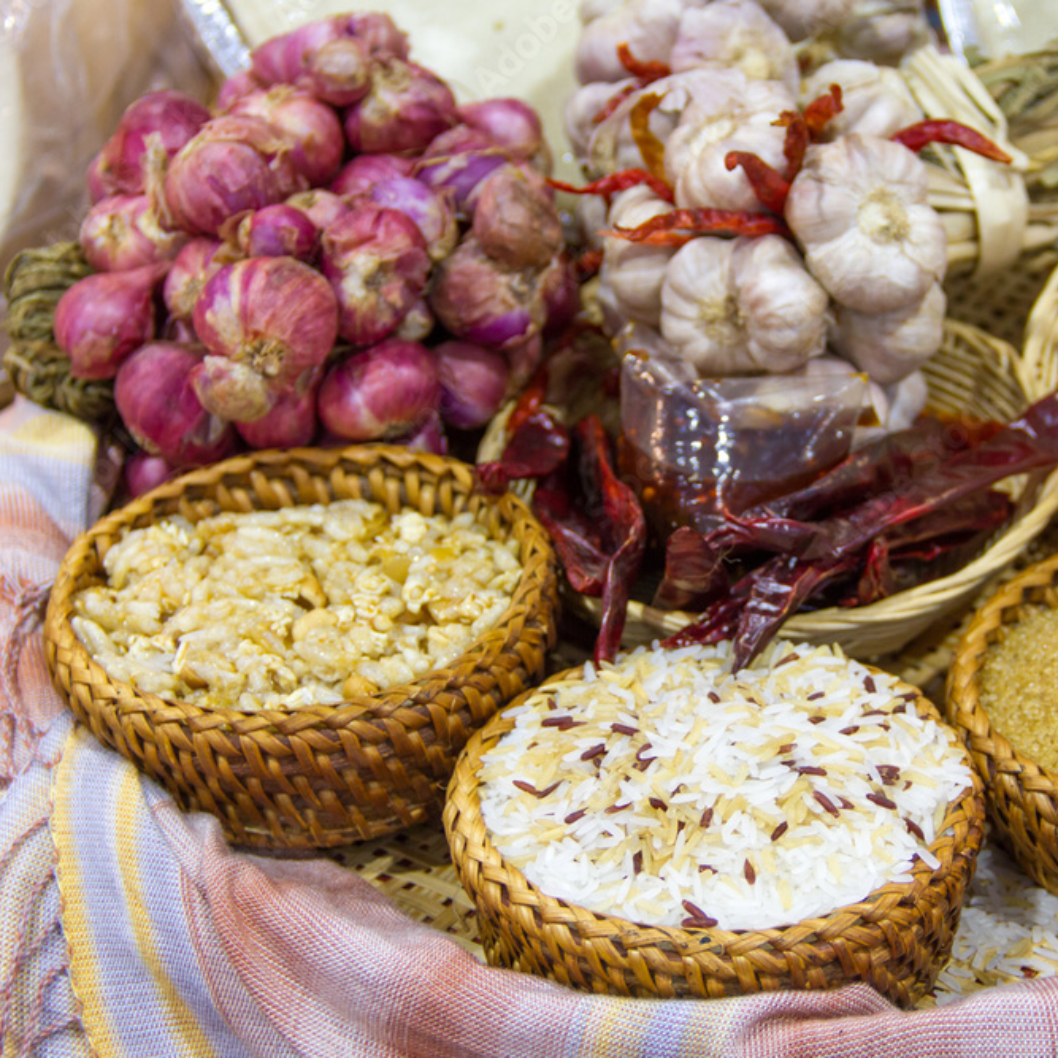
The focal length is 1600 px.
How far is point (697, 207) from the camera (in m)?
0.426
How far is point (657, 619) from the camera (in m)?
0.409
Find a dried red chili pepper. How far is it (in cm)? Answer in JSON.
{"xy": [595, 530], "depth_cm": 44.4}
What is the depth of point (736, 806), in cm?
34.9
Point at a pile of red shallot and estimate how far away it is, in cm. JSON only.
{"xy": [316, 257], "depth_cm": 43.1}
